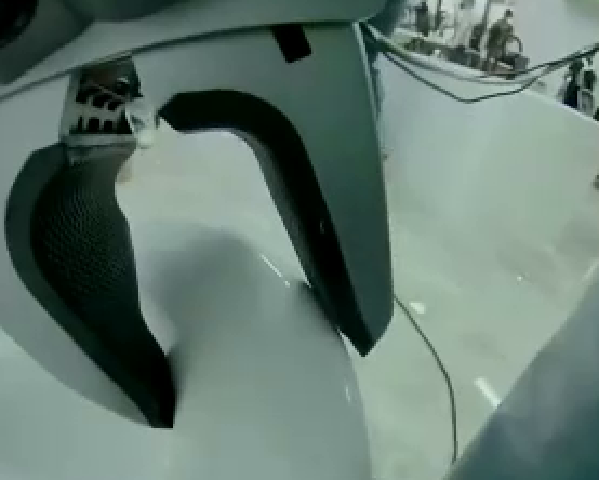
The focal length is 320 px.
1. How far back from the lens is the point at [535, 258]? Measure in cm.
124.5 cm
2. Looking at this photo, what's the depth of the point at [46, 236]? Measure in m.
0.083 m
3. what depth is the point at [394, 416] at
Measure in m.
0.602 m
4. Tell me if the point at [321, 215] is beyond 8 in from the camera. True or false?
false
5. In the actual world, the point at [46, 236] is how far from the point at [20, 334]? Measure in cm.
3.3 cm
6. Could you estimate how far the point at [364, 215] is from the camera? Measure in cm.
9.6 cm
